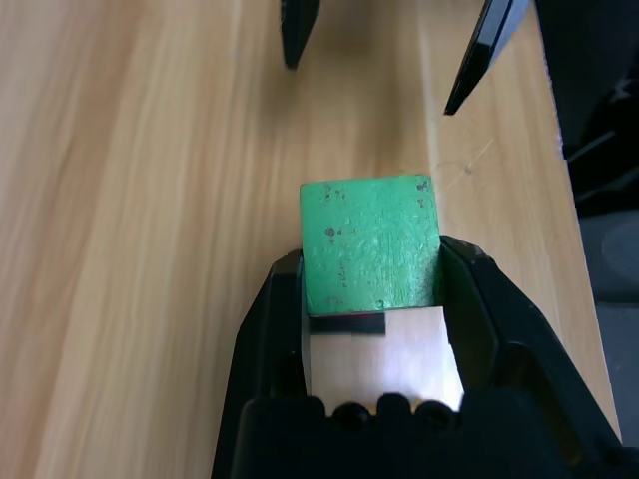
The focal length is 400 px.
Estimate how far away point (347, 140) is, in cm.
26.8
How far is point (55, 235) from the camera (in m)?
0.247
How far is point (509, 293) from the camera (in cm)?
9.3
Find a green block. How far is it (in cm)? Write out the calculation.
Pixel: (369, 230)
Endpoints: (303, 250), (439, 239)
Span in the image = √((439 - 303)² + (250 - 239)²) = 136 px
Physical span ≈ 4.1 cm
Depth = focal length × physical span / span in the image = 400 × 4.1 / 136 = 12.1 cm
